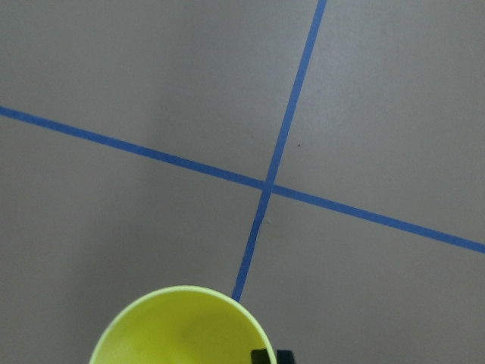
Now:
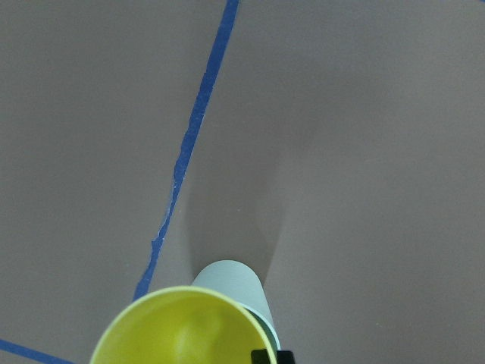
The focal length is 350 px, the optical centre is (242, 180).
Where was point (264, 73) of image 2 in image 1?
[276, 285]
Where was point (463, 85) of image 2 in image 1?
[409, 285]
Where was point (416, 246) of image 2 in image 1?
out of view
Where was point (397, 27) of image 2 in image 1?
[359, 251]
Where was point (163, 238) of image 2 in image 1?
out of view
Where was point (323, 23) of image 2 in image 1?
[312, 250]
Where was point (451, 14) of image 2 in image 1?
[391, 241]
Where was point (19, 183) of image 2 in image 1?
out of view
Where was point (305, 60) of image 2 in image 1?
[303, 275]
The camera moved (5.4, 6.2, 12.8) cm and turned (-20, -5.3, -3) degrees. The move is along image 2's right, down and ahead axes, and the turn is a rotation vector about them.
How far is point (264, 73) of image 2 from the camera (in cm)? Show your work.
Same point in image 1: (276, 285)
Lens distortion: small
With the camera's turn undone = (276, 285) rotated by (20, 5.3, 3) degrees = (305, 163)
Disparity in y = 163 − 73 = 90 px
Pixels from centre = 163 − 180 = -17 px
Depth = (focal length × move down − pixels from centre × move ahead) ÷ disparity = (350 × 6.2 − (-17) × 12.8) ÷ 90 = (2170 − (-217.6)) ÷ 90 = 2387.6 ÷ 90 = 26.5 cm
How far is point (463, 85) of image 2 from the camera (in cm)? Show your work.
Same point in image 1: (409, 285)
Lens distortion: small
With the camera's turn undone = (409, 285) rotated by (20, 5.3, 3) degrees = (439, 171)
Disparity in y = 171 − 85 = 86 px
Pixels from centre = 171 − 180 = -9 px
Depth = (focal length × move down − pixels from centre × move ahead) ÷ disparity = (350 × 6.2 − (-9) × 12.8) ÷ 86 = (2170 − (-115.2)) ÷ 86 = 2285.2 ÷ 86 = 26.6 cm
